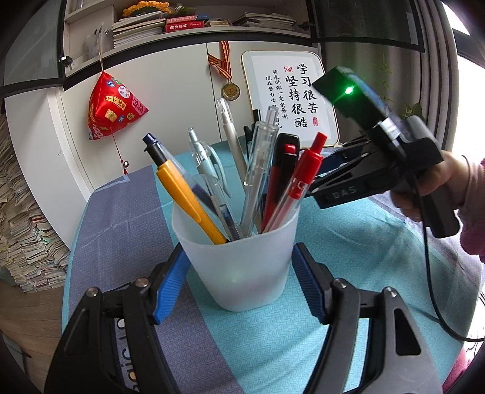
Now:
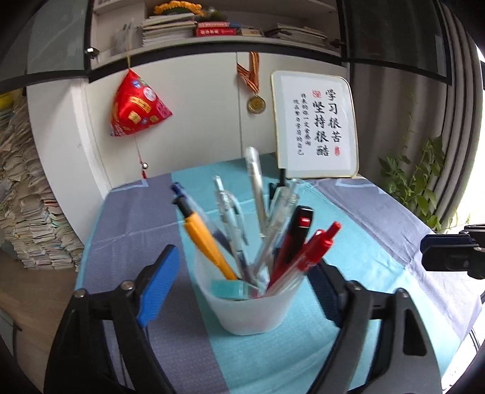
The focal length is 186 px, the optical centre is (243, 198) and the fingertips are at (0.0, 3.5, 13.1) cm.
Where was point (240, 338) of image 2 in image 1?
[239, 315]
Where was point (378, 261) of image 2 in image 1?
[375, 217]
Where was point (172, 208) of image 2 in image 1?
[154, 194]
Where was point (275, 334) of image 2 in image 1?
[279, 306]
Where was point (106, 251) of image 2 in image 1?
[92, 247]
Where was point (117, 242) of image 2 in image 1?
[101, 236]
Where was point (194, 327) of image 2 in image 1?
[187, 310]
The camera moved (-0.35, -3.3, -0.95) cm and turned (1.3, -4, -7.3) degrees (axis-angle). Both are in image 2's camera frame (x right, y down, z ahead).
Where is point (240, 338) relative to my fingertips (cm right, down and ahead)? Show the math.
In image 1: (239, 315)
Lens distortion: too large to triangulate
Depth: about 13.6 cm
Right of the camera: about -0.3 cm
Down from the camera: about 13.0 cm
Offset = (right, down, depth) - fingertips = (-0.3, 13.0, 13.6) - (0.0, 3.5, 13.1) = (-0.3, 9.5, 0.5) cm
Is that point where the fingertips would close? no
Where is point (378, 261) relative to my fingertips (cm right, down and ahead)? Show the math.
In image 1: (375, 217)
Lens distortion: too large to triangulate
Depth: about 18.9 cm
Right of the camera: about 17.9 cm
Down from the camera: about 8.4 cm
Offset = (right, down, depth) - fingertips = (17.9, 8.4, 18.9) - (0.0, 3.5, 13.1) = (17.9, 4.9, 5.8) cm
Is that point where the fingertips would close? no
